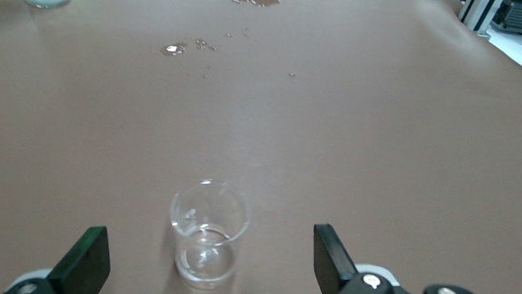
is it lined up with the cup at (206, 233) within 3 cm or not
nope

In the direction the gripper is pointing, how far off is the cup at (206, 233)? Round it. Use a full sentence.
Along the gripper's pointing direction, the cup at (206, 233) lies ahead of the fingertips by 10 cm.

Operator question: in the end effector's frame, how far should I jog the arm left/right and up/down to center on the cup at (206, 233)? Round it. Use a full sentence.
The in-plane displacement from the gripper axis to the cup at (206, 233) amounts to 1 cm left and 5 cm down.

